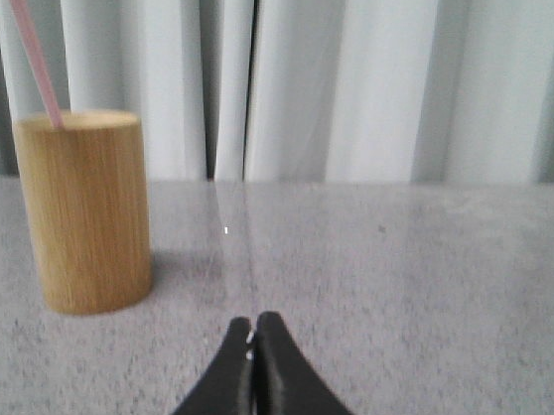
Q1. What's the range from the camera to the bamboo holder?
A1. 31.3 cm

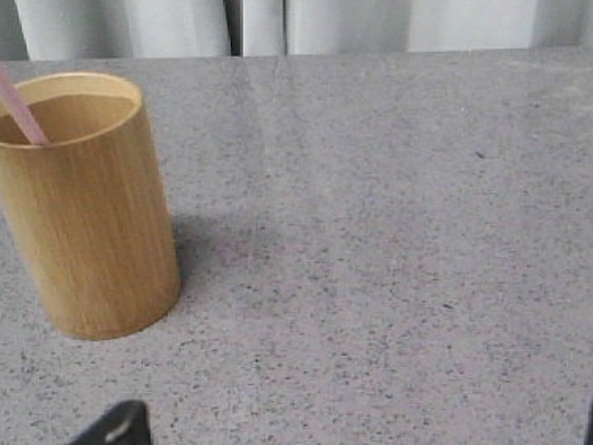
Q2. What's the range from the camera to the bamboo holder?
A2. 37.9 cm

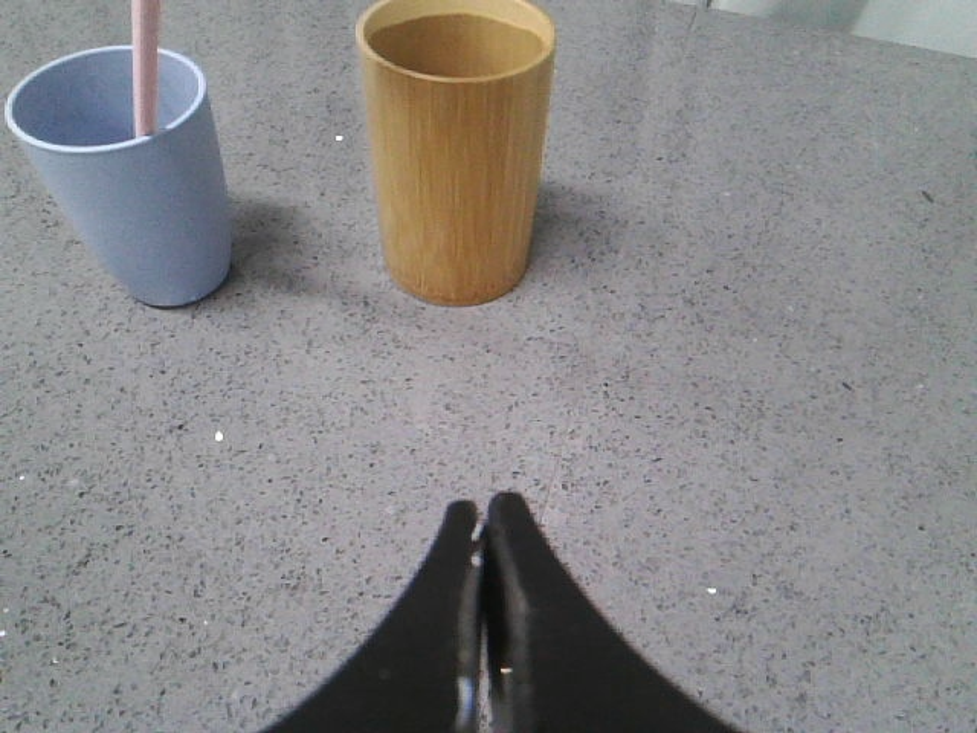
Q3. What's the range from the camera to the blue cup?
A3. 31.6 cm

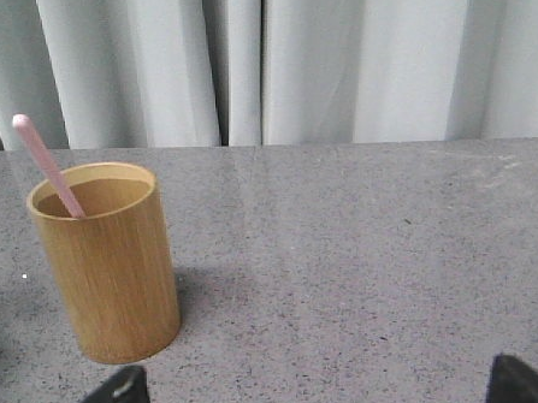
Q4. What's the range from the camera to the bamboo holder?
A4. 38.7 cm

